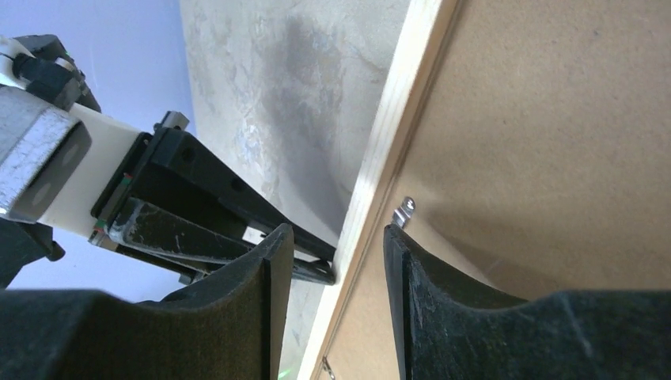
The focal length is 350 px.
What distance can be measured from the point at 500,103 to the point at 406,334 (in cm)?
8.1

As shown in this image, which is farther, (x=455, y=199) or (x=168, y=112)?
(x=168, y=112)

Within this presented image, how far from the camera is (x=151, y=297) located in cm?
67.4

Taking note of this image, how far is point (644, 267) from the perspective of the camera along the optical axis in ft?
0.305

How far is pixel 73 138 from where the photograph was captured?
0.428 ft

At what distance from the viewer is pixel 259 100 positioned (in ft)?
0.998

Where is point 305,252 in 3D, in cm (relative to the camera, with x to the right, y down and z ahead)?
(-2.3, 3.5, 21.4)

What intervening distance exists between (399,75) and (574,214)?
0.261 feet

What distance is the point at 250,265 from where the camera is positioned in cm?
9.6

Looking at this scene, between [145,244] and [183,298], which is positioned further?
[145,244]

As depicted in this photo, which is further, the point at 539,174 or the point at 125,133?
the point at 125,133

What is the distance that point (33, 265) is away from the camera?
21.03 inches

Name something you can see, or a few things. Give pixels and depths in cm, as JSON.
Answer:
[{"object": "clip", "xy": [405, 210], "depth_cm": 16.7}, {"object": "backing", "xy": [554, 119], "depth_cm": 10.2}]

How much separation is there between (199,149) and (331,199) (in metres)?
0.094

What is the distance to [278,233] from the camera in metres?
0.131

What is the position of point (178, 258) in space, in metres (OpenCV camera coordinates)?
(-0.089, 0.034, 0.185)

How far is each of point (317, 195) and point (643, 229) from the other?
7.53 inches

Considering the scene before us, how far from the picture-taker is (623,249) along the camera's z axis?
3.78 inches
